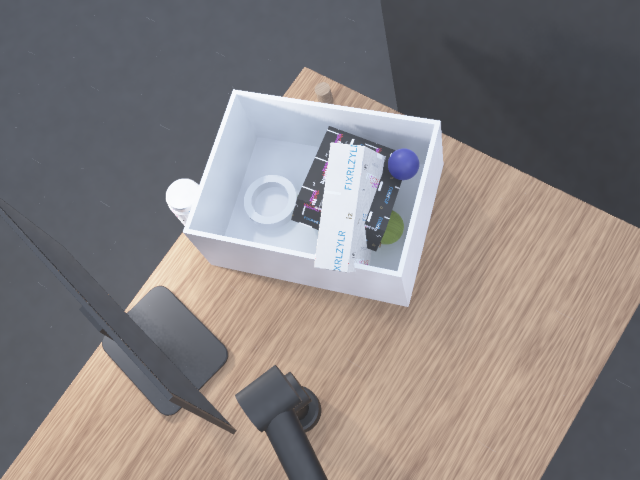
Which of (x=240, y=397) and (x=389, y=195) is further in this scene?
(x=389, y=195)

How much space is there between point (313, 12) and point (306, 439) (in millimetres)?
1791

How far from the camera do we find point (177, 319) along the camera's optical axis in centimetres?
151.6

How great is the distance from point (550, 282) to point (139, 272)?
128.6 centimetres

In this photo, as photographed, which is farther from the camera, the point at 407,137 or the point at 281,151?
the point at 281,151

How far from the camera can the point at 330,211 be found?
1.288 metres

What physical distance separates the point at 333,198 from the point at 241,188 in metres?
0.370

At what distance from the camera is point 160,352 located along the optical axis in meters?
1.342

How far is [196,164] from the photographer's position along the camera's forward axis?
2.400 meters

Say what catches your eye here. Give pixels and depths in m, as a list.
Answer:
- cylinder (324, 93): 1.604 m

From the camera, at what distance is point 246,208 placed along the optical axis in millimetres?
1561

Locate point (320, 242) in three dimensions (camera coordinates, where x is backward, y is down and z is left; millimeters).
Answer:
(-1293, 4, -1)

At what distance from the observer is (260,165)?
1.619 metres

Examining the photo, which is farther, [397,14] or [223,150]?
[397,14]

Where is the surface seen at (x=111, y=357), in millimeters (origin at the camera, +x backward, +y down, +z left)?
(-1511, 226, 401)

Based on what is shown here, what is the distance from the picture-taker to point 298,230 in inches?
61.00

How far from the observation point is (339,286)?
1453 millimetres

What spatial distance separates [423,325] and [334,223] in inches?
11.42
